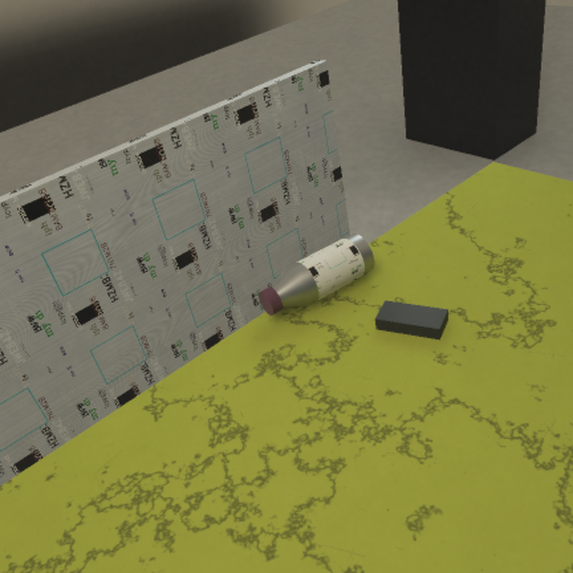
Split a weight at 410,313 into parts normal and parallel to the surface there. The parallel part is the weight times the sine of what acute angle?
0°.
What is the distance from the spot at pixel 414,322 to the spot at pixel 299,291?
5.2 inches.
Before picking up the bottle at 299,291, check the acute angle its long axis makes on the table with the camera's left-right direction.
33°.
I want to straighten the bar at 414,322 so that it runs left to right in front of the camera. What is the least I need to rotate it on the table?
27°.
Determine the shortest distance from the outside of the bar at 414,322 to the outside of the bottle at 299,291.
2.3 inches.
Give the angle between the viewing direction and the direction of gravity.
56°.
